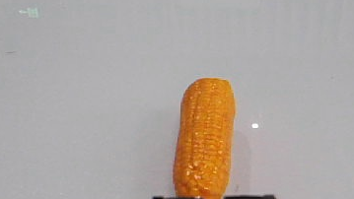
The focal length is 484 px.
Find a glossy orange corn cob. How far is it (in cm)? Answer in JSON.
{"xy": [207, 134], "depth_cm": 34.1}
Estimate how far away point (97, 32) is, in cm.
59.1
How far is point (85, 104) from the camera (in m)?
0.45
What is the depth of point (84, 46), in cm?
55.4
